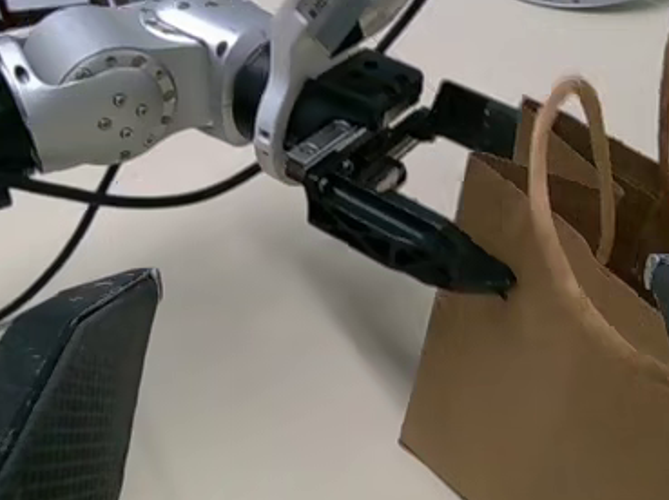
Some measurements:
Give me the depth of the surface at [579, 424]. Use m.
0.236 metres.

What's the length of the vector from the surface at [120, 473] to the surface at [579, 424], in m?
0.184 metres.

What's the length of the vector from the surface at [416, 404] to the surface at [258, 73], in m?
0.155 metres.

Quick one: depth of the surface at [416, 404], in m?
0.311 metres.

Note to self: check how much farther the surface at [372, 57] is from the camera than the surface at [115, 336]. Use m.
0.210 metres.

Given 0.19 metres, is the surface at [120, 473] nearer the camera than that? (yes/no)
Yes.

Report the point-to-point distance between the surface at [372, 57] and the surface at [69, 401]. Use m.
0.244 metres.

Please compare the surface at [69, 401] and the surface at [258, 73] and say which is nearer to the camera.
The surface at [69, 401].

